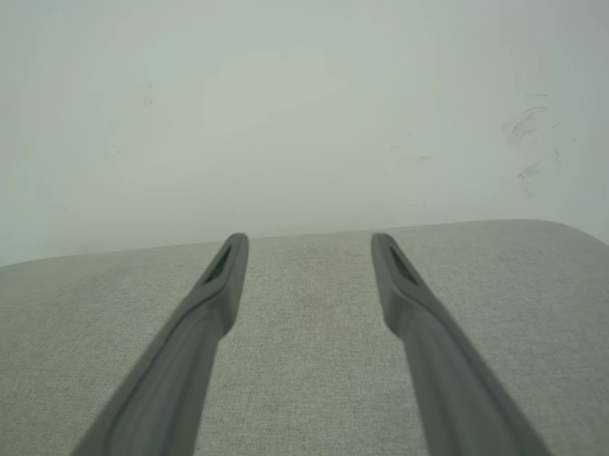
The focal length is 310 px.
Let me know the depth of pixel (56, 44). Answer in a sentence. Relative to the camera, pixel (56, 44) sits at a depth of 607 mm.
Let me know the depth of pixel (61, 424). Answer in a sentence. Relative to the camera, pixel (61, 424) sits at a depth of 244 mm.
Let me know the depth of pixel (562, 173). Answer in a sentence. Relative to the camera, pixel (562, 173) sits at a depth of 606 mm.
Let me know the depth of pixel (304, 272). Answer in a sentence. Relative to the camera, pixel (304, 272) sits at a depth of 397 mm.
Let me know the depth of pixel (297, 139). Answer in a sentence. Relative to the camera, pixel (297, 139) sits at a depth of 634 mm.
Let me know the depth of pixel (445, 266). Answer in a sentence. Relative to the camera, pixel (445, 266) sits at a depth of 375 mm.
